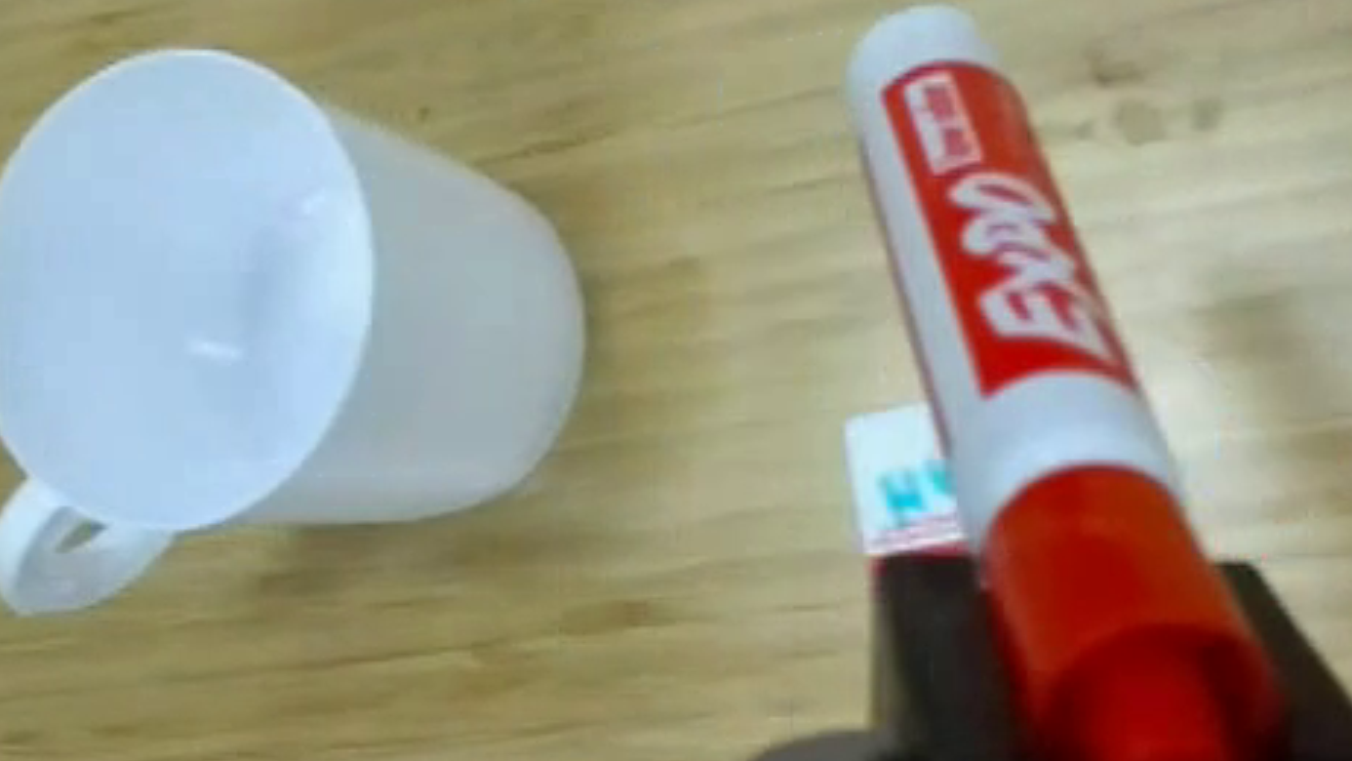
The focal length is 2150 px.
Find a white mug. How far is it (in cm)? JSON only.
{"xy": [276, 308], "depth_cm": 39.3}
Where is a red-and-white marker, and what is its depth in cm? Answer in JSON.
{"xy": [1148, 695], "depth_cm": 14.6}
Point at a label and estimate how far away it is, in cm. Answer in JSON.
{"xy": [967, 147], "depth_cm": 20.5}
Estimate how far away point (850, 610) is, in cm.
36.8
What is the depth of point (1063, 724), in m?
0.146
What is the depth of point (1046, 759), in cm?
14.6
